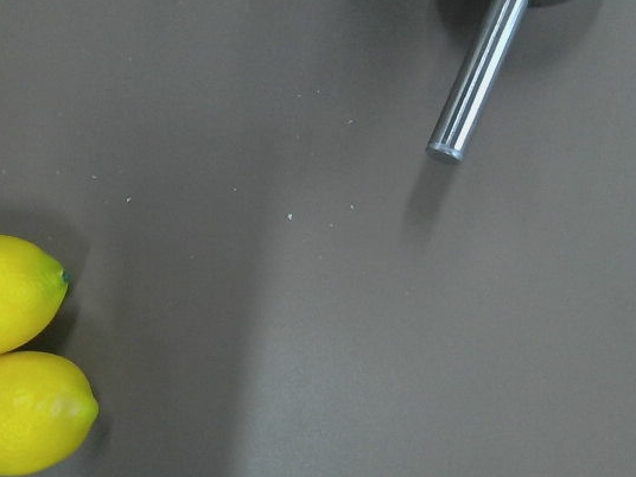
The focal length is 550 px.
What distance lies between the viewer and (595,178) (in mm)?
323

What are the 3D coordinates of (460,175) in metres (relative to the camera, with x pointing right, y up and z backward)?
(0.084, 0.037, -0.325)

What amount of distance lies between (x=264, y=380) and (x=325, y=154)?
0.142 metres

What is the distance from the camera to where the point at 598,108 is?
1.052 ft

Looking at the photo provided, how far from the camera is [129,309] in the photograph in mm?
334

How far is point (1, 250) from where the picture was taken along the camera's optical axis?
289 millimetres

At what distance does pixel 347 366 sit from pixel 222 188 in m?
0.132

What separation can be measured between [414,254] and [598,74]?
148 millimetres

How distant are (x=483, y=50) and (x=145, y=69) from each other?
19.2 cm

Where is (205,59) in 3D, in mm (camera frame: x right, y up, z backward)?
(-66, 105, -325)

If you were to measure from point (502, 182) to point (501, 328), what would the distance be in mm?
87

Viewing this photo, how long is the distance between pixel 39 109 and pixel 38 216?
0.064 meters

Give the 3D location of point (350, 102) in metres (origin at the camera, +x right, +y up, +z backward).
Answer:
(0.019, 0.080, -0.325)

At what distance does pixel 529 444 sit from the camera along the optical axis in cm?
33.3

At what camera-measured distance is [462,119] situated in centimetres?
26.7

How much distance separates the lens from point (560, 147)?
0.322 meters

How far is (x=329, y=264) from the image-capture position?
1.083ft

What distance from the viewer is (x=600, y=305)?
327mm
